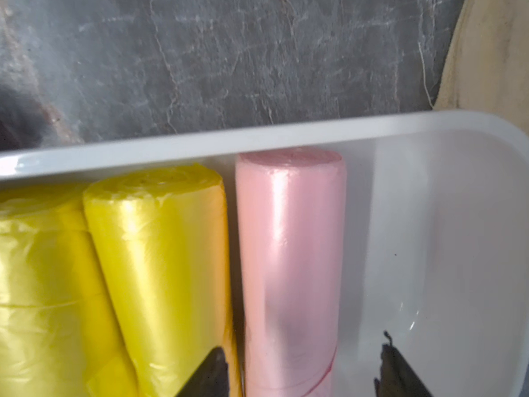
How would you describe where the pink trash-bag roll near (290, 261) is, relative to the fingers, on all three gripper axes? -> left by 4 millimeters; up by 20 millimeters; forward by 26 millimeters
